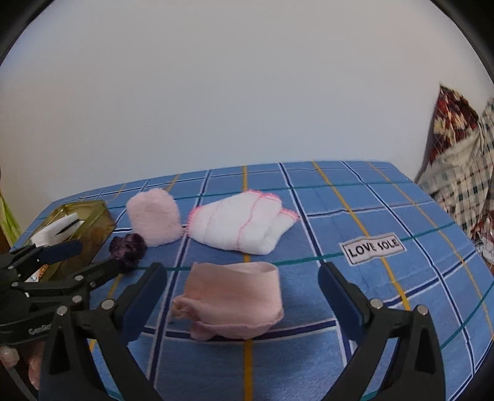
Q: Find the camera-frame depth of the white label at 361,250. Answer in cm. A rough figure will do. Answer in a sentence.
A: The camera is separated from the white label at 361,250 by 19 centimeters.
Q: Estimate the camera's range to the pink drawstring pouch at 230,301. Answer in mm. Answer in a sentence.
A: From the viewpoint of this photo, the pink drawstring pouch at 230,301 is 125 millimeters away.
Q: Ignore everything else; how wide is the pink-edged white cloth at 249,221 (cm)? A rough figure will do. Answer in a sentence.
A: The physical width of the pink-edged white cloth at 249,221 comes out to 12 centimeters.
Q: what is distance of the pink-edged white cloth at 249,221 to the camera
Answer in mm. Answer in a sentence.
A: The pink-edged white cloth at 249,221 appears at a camera distance of 201 millimeters.
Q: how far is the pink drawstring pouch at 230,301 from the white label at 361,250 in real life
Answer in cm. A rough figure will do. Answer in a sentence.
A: In the real scene, the white label at 361,250 and the pink drawstring pouch at 230,301 are separated by 16 centimeters, point to point.
